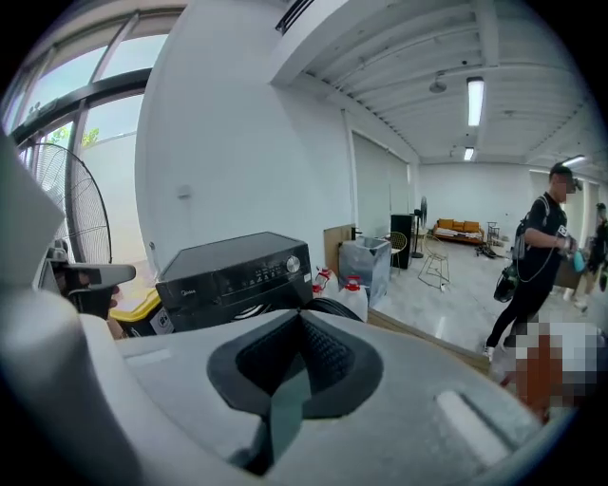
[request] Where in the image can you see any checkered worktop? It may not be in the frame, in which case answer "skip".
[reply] skip
[request] At which pixel can you see any machine, and how far away, in centimetres? It may not be in the frame, in which case answer "skip".
[reply] column 234, row 275, 45.5 centimeters
[request] How far away does pixel column 209, row 305 sit from the point where this was shot? (Unit: centimetres) Leave out the unit.
[reply] 41.8
